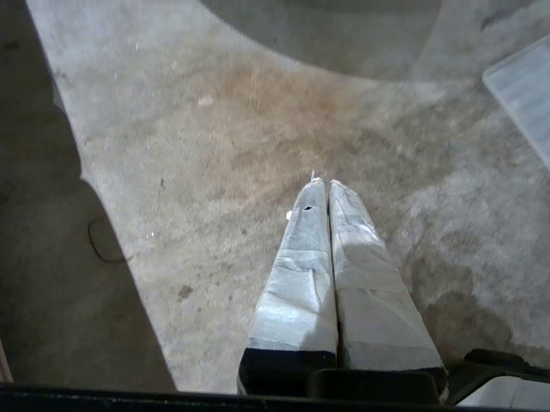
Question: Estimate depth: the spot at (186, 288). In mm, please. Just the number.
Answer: 627

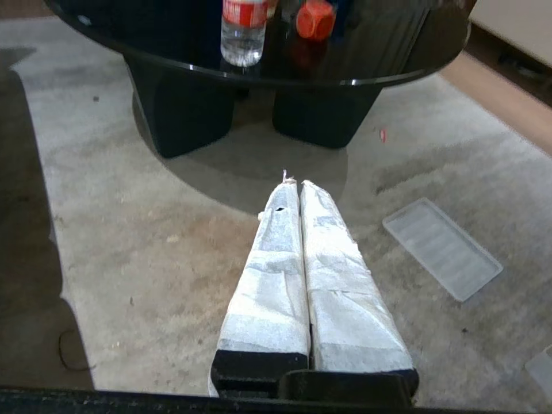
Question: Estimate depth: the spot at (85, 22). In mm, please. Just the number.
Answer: 602

